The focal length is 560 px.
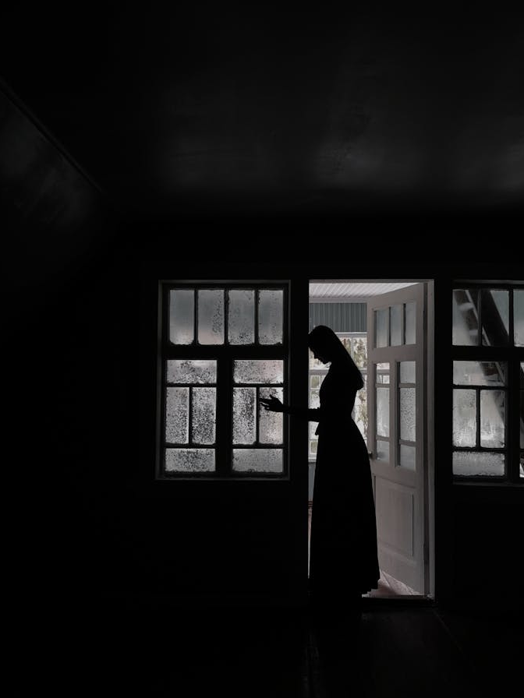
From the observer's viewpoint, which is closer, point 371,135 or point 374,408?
point 371,135

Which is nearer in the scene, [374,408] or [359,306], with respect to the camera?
[374,408]

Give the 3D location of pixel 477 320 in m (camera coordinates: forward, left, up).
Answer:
(3.90, -1.50, 0.20)

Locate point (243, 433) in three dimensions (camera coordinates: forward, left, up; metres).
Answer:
(3.90, 0.13, -0.59)

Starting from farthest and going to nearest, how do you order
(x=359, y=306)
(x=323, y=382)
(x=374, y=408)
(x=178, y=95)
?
(x=359, y=306), (x=374, y=408), (x=323, y=382), (x=178, y=95)

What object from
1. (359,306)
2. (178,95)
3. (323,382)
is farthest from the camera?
(359,306)

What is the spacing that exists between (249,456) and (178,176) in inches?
76.4

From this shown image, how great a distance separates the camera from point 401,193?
3312 millimetres

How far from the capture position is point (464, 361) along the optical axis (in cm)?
387

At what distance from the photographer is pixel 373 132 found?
8.10 ft

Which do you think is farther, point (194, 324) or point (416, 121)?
point (194, 324)

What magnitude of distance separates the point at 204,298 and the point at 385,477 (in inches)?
77.9

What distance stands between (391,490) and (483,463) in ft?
2.38

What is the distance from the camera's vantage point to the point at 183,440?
3895mm

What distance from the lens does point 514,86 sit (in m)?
2.06

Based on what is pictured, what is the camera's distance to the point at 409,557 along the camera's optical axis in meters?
3.95

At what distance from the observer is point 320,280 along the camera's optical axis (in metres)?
3.88

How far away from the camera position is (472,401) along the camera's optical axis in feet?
12.7

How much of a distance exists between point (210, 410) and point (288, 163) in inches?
71.7

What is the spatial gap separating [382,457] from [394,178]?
7.53 feet

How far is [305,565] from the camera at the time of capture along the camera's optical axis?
371 cm

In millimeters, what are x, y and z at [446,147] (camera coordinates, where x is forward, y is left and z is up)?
(2625, -862, 942)

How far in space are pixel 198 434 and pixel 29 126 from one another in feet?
7.38
